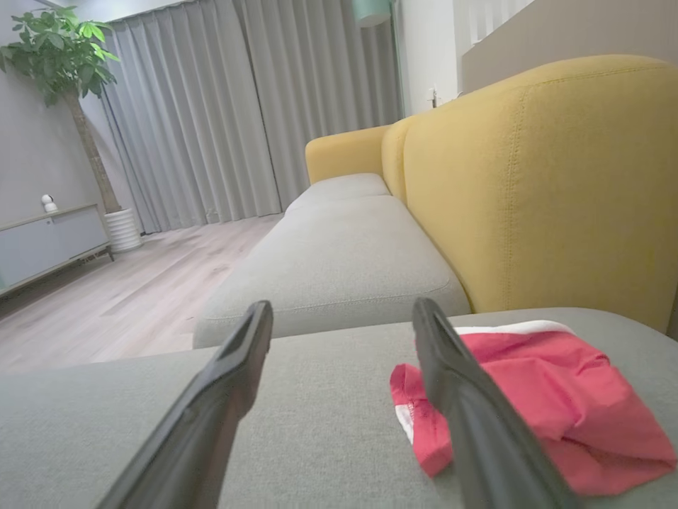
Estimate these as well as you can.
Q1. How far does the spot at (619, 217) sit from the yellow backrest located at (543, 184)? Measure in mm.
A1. 128

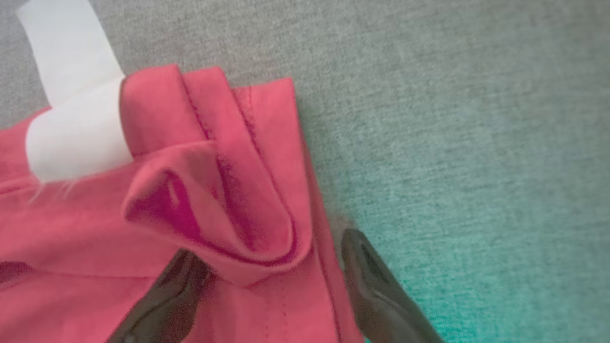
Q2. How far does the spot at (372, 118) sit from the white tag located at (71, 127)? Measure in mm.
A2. 86

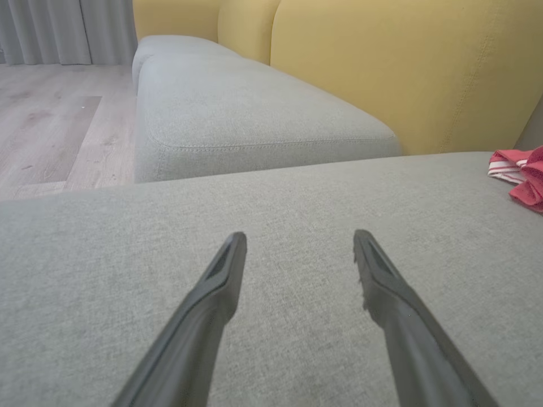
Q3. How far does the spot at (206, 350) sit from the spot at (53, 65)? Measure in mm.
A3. 3659

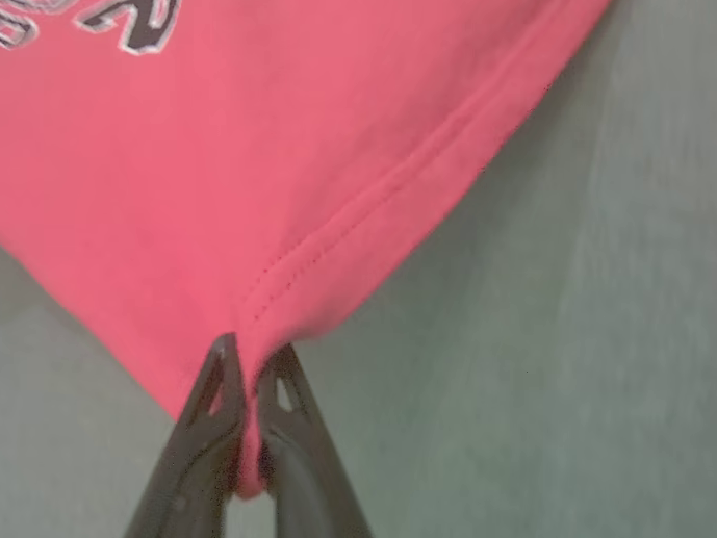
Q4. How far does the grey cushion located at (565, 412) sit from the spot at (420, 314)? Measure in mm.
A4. 59

